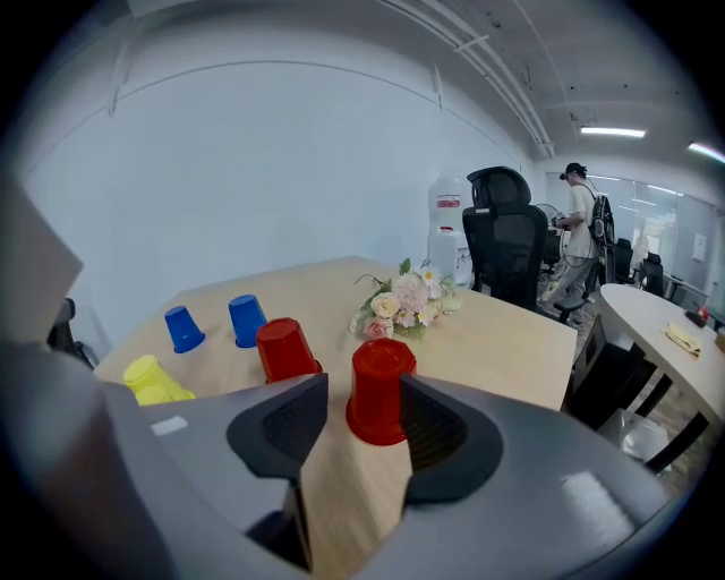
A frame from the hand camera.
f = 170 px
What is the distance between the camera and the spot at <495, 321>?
28.1 cm.
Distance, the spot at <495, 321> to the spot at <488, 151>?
270.1 cm.
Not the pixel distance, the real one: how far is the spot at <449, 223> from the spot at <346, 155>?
95.5 cm.
